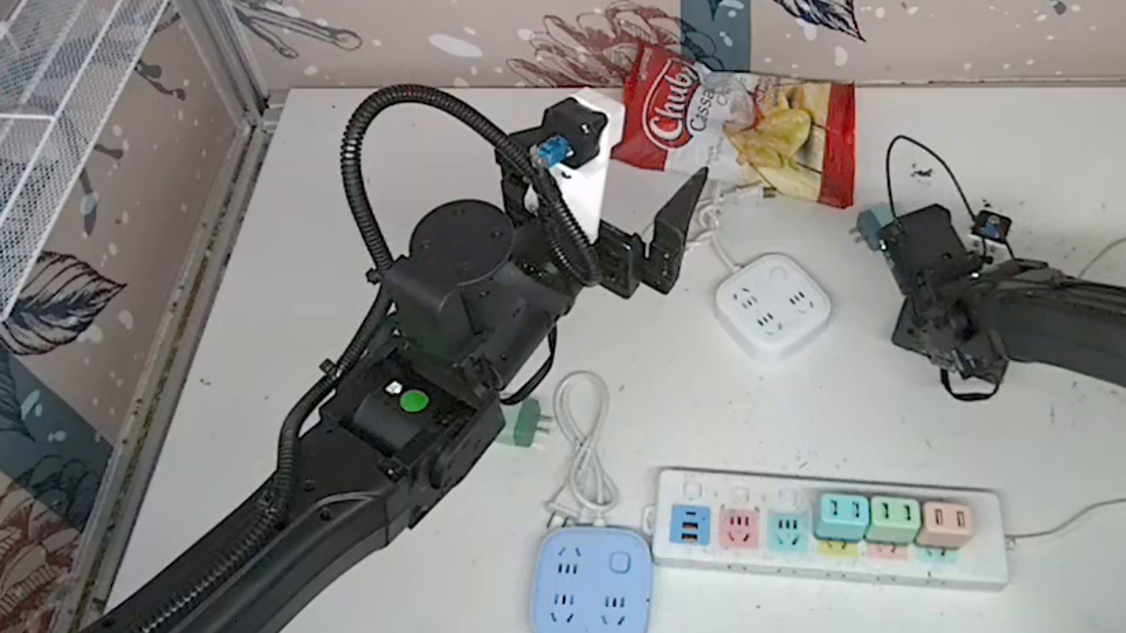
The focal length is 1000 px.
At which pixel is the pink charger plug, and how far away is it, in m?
(947, 524), 0.818 m
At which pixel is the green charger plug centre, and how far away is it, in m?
(893, 521), 0.818 m
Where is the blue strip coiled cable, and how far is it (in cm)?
(592, 487), 90.3 cm
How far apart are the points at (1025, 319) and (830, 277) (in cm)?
38.1
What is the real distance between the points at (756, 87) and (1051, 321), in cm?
59.1
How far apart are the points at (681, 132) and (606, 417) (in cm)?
33.6
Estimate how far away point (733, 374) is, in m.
0.99
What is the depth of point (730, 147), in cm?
112.1
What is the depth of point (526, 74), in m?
1.27
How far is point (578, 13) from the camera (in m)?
1.20
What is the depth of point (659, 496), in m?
0.88
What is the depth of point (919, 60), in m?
1.25
